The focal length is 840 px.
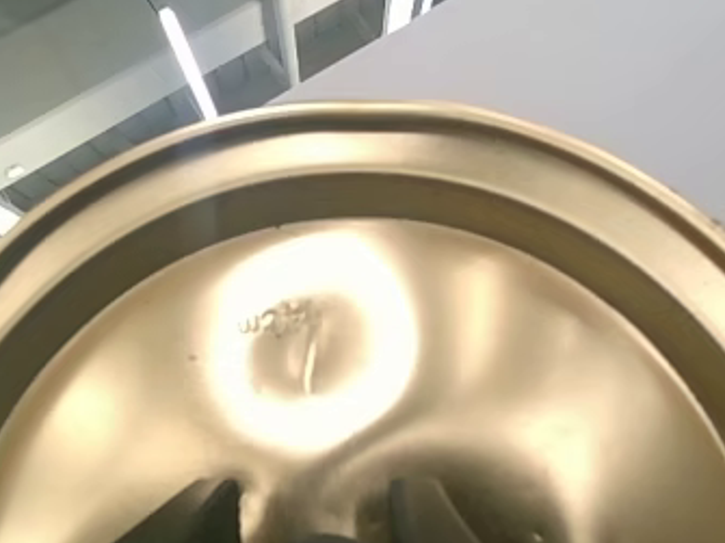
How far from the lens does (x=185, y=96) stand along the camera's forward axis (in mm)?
2524

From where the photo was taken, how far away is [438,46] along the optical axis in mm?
454

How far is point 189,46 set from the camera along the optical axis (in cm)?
230.3

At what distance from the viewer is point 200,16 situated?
2197 mm

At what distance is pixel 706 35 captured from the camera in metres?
0.47

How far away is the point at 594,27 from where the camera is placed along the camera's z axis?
463 millimetres

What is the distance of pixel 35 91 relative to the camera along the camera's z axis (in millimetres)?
2188

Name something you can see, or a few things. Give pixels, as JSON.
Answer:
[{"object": "gold lid", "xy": [414, 396]}]
